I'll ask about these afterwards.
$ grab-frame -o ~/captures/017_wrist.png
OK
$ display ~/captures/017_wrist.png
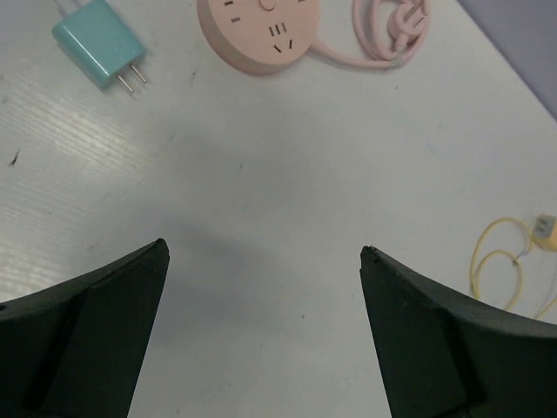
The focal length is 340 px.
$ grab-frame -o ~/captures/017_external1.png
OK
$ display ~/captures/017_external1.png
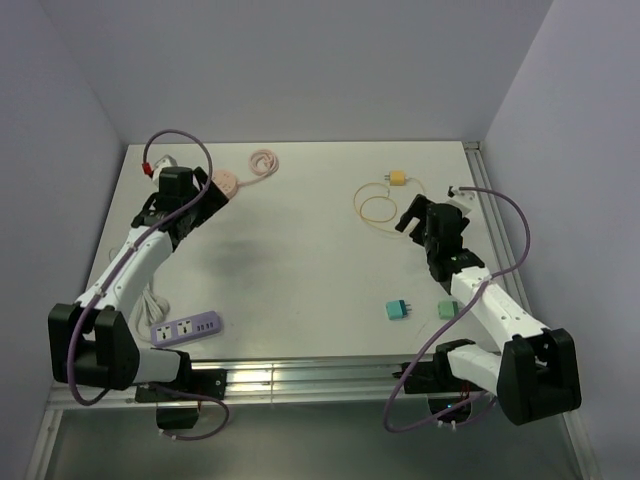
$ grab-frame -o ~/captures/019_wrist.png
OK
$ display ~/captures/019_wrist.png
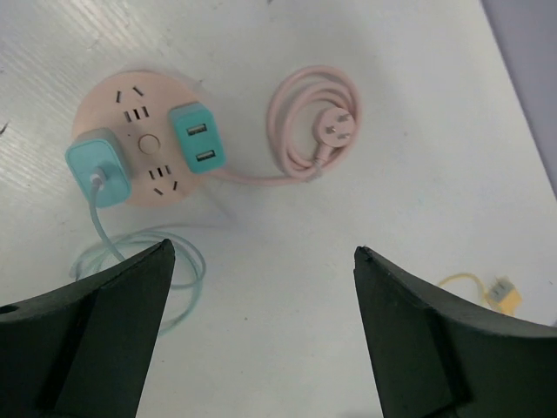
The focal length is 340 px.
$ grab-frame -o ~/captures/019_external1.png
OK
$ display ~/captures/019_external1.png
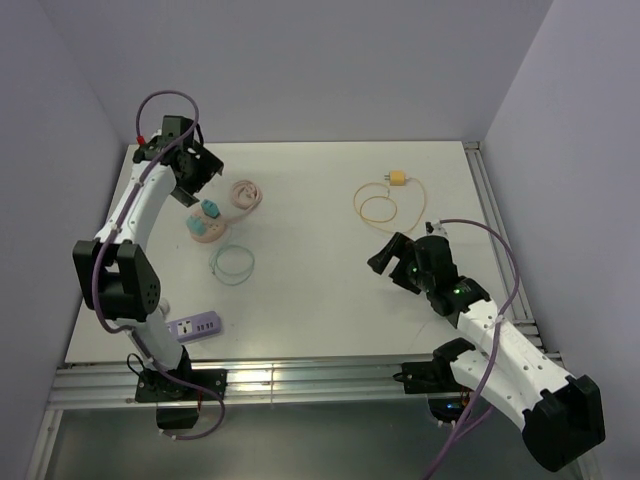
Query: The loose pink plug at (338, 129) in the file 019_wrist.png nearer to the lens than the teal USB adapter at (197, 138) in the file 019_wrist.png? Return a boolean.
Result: false
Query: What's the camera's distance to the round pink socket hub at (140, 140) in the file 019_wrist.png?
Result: Maybe 247 millimetres.
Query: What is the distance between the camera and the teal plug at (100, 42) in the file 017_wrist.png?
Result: Somewhere near 229 millimetres.
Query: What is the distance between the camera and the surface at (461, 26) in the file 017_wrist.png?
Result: Estimated at 416 millimetres.
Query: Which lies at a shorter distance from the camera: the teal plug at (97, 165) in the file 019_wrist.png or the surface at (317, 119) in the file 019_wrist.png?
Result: The teal plug at (97, 165) in the file 019_wrist.png is closer.
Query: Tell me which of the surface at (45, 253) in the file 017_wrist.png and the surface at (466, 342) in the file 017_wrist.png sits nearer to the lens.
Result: the surface at (466, 342) in the file 017_wrist.png
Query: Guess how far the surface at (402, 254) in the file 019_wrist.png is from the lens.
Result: About 441 millimetres.
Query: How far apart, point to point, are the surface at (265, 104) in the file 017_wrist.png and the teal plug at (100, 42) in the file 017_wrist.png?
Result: roughly 138 millimetres
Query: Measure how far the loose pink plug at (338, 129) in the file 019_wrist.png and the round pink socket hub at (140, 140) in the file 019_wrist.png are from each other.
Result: Approximately 179 millimetres.
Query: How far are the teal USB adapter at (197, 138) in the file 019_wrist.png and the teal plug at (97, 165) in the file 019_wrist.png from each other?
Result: Around 62 millimetres.
